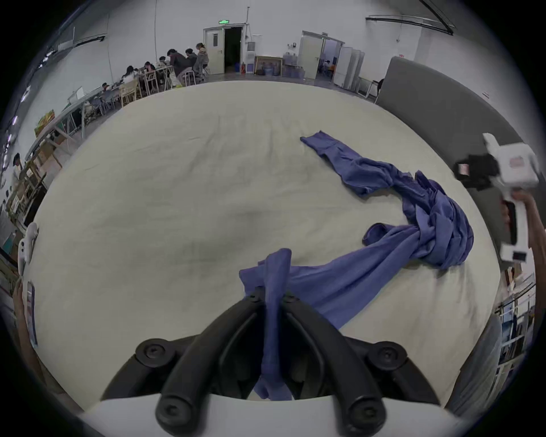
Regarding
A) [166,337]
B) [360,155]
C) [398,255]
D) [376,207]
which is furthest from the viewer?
[360,155]

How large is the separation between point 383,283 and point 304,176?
0.190 metres

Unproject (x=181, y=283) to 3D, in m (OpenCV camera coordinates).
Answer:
(-0.095, 0.067, 0.143)

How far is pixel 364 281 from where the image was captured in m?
0.143

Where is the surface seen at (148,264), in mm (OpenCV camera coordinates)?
(-144, 52, 147)

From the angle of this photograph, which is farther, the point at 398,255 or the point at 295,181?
the point at 295,181

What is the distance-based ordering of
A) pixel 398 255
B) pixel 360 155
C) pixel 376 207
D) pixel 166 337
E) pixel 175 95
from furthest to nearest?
1. pixel 175 95
2. pixel 360 155
3. pixel 376 207
4. pixel 398 255
5. pixel 166 337

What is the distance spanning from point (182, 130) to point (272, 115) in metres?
0.244

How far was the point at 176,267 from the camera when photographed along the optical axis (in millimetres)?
151

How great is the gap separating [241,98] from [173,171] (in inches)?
17.54

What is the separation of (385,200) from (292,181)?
0.561 ft

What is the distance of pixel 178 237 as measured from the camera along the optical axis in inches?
6.72

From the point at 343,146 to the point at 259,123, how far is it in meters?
0.207

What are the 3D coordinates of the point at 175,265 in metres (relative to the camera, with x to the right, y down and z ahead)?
(-0.107, 0.050, 0.152)

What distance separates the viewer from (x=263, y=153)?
0.276 metres

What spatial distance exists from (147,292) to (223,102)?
1.914 feet

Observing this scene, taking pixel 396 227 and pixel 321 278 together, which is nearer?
pixel 321 278

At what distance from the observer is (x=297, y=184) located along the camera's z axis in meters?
0.237

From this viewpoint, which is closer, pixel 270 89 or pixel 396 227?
pixel 396 227

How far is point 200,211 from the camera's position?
194 millimetres

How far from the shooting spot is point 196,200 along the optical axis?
20.4cm

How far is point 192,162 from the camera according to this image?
24.8 centimetres

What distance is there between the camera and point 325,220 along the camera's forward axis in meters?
0.204
